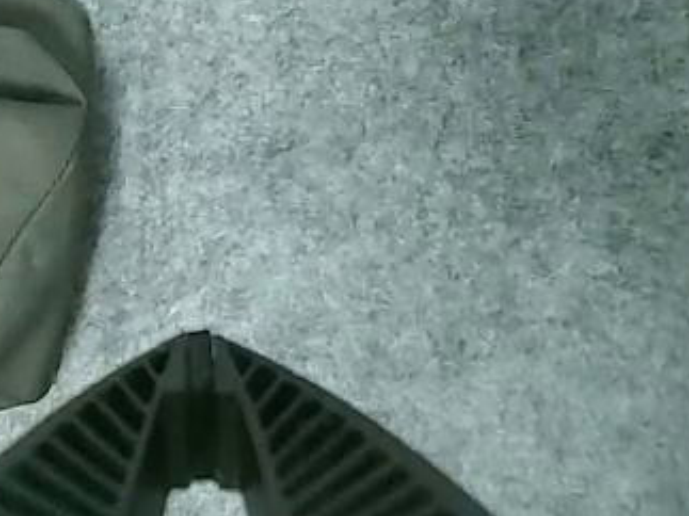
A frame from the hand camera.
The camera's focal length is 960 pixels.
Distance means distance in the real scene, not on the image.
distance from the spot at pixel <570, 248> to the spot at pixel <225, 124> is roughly 3.6 inches
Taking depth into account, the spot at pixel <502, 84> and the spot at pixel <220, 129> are 2.8 inches apart.
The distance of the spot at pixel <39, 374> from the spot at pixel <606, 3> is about 6.5 inches.
